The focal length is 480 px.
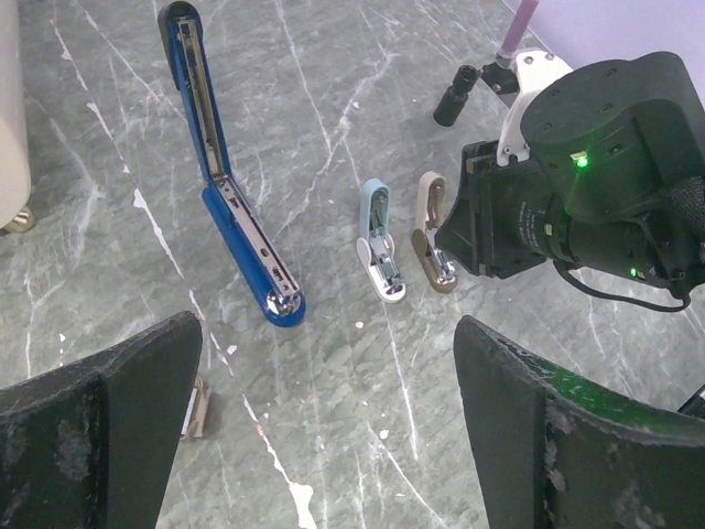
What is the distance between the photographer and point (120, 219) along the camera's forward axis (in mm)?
416

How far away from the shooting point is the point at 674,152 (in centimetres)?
21.6

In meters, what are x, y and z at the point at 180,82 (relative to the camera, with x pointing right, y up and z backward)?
(-0.139, 0.147, -0.380)

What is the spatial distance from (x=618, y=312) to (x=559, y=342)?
9.0 cm

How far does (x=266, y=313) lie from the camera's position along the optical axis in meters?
0.403

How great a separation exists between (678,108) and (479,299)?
28.6 cm

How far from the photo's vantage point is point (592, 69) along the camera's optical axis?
238mm

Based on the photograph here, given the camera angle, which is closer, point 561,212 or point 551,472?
point 551,472

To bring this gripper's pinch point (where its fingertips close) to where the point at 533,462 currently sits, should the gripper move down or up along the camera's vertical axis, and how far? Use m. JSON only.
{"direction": "down", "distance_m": 0.018}

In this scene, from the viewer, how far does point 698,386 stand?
0.486 metres

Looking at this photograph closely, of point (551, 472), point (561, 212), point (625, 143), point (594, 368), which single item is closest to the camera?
point (551, 472)

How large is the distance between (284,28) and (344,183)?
0.774 feet

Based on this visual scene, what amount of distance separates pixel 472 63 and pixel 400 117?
0.163 m

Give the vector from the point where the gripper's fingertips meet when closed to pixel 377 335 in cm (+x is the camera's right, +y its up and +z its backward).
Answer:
(3.0, -4.5, -27.6)

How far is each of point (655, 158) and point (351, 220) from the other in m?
0.290

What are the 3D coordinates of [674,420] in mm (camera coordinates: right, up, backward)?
(49, -24, -72)

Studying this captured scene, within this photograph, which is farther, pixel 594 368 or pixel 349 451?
pixel 594 368

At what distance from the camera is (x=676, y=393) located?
47.5cm

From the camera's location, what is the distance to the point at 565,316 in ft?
1.590

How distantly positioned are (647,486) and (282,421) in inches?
13.50

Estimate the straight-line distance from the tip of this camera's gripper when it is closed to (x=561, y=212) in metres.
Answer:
0.205

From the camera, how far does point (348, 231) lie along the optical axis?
1.534 ft

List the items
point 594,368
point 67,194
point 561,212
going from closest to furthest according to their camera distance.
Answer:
point 561,212
point 67,194
point 594,368

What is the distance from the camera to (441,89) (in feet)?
1.961

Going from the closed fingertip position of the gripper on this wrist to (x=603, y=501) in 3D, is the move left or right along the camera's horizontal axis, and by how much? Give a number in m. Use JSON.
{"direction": "right", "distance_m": 0.043}

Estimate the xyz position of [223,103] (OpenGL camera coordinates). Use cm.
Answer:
(-13.8, 17.2, -50.3)

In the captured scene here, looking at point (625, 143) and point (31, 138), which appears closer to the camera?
point (625, 143)
